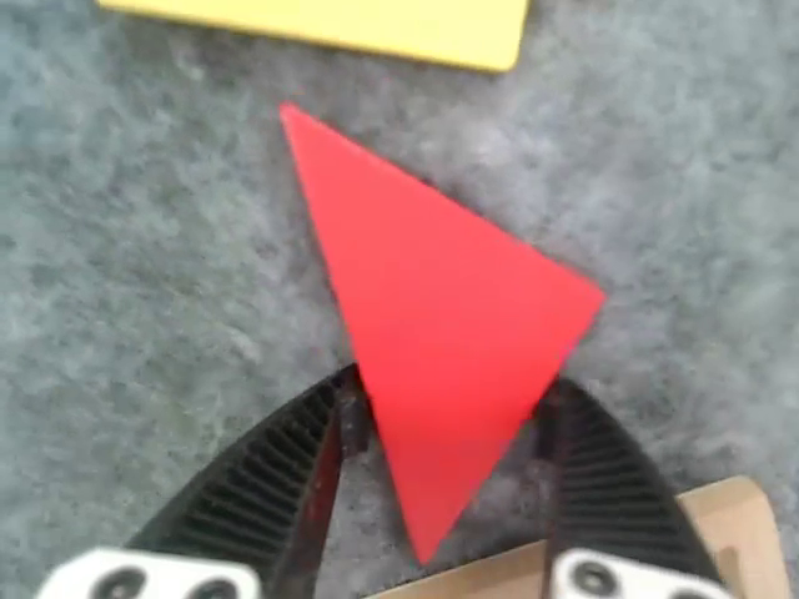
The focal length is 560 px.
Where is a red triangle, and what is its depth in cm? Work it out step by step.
Pixel: (465, 321)
Edge pixels: (350, 334), (565, 268)
Span in pixels = sqrt((565 - 350)^2 + (334 - 268)^2) = 225 px
Real span ≈ 4.4 cm
Depth = focal length * real span / span in pixels = 560 * 4.4 / 225 = 11.0 cm
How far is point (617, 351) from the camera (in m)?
0.118
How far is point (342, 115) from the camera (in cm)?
10.2
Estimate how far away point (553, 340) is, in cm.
11.4
